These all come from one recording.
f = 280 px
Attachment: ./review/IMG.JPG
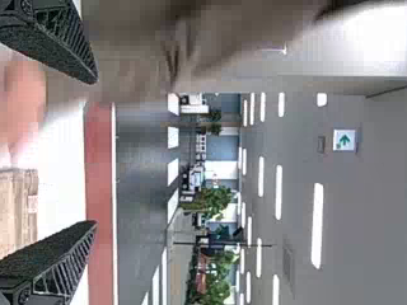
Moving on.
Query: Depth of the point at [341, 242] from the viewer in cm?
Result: 337 cm
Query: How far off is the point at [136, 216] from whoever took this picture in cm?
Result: 408 cm
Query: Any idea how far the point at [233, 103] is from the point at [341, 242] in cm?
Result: 935 cm
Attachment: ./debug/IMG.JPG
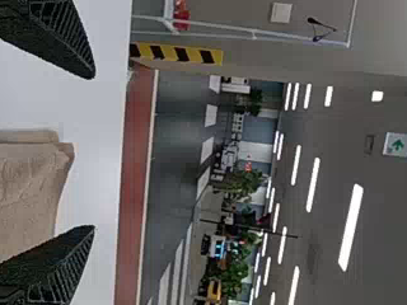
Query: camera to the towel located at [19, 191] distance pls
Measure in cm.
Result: 30 cm
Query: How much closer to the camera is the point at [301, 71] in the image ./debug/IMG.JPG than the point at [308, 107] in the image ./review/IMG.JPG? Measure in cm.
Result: 262 cm
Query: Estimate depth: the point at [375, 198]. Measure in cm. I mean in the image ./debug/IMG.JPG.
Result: 331 cm
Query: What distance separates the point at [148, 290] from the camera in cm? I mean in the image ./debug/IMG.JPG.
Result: 383 cm
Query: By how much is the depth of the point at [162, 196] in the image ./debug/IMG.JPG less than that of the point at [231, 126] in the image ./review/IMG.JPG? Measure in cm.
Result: 830 cm
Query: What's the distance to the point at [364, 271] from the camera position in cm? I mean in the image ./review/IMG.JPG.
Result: 286 cm
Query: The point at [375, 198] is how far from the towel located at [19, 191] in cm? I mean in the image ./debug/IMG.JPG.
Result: 383 cm
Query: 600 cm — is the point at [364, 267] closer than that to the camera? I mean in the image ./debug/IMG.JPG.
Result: yep
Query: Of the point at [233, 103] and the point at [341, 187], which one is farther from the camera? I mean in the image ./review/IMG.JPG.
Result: the point at [233, 103]
